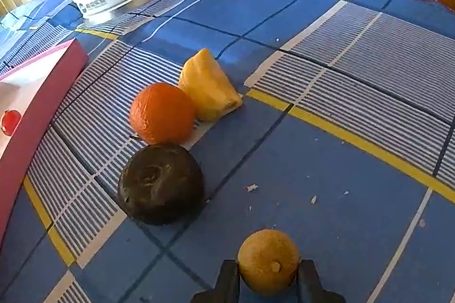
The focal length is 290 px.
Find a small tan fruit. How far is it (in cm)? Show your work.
Location: (268, 262)
Edge pixels: (254, 232), (283, 290)
Apparent size = √((283 − 254)² + (290 − 232)²) = 65 px
Real size ≈ 2.6 cm
Depth = focal length × real size ÷ apparent size = 290 × 2.6 ÷ 65 = 11.6 cm
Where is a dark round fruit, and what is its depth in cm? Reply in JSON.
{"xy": [161, 184], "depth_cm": 13.5}
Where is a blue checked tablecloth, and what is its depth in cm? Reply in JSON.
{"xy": [416, 124], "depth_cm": 15.7}
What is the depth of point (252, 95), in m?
0.18
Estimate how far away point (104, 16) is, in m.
0.29
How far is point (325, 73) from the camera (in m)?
0.19
